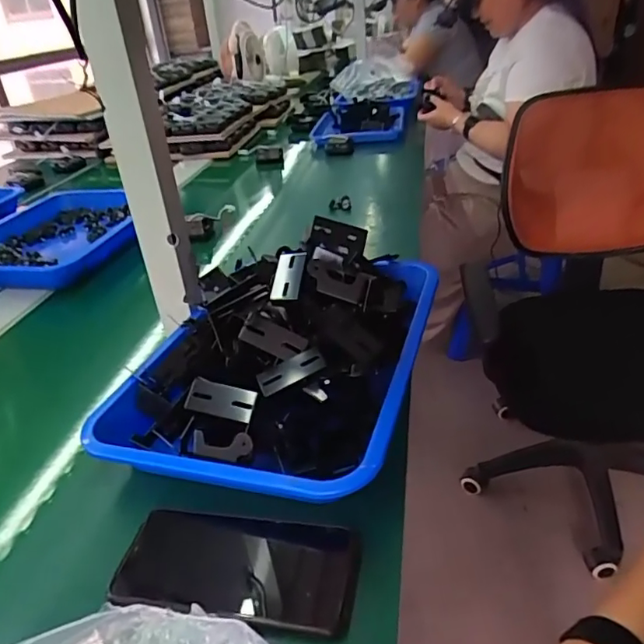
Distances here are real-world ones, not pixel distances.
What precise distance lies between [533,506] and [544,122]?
87.7cm

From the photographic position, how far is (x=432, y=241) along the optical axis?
1.519 meters

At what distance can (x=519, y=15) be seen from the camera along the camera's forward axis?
1302mm

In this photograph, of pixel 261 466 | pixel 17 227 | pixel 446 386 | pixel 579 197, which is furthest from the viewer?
pixel 446 386

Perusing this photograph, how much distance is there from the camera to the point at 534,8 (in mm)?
1311

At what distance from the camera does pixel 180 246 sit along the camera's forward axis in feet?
1.888

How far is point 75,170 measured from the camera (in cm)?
141.4

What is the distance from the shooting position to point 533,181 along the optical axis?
125.4 centimetres

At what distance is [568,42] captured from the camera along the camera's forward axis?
4.137 ft

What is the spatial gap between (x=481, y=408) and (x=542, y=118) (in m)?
0.803

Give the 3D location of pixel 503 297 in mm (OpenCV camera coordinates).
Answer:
(621, -84, 1834)

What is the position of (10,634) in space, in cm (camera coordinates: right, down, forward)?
(-24.3, 24.4, 41.8)

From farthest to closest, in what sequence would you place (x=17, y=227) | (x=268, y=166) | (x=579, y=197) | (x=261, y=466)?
(x=268, y=166) > (x=579, y=197) > (x=17, y=227) > (x=261, y=466)

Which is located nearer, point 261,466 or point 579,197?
point 261,466

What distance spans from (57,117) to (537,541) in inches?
66.25

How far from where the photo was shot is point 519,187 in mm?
1261

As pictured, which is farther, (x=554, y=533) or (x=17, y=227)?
(x=554, y=533)

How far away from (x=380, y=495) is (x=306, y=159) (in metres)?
1.068

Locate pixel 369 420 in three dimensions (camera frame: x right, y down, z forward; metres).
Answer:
(0.042, 0.086, 0.470)

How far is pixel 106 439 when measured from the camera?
1.509 feet

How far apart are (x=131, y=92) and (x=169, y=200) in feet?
0.368

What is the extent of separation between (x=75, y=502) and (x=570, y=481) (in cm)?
116.1
